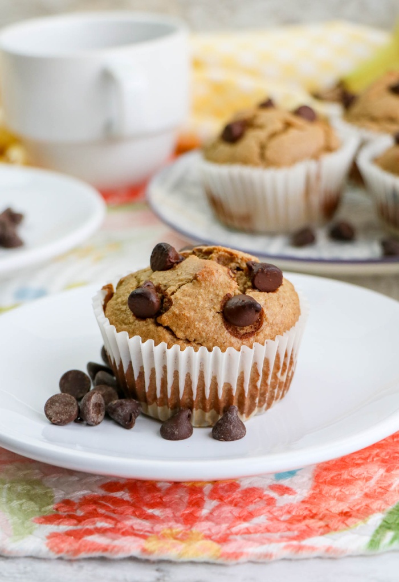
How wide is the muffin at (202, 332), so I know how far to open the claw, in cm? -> 6.8
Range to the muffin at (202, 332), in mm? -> 372
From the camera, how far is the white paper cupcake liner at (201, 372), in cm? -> 37.5
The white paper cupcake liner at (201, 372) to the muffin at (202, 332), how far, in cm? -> 1.4
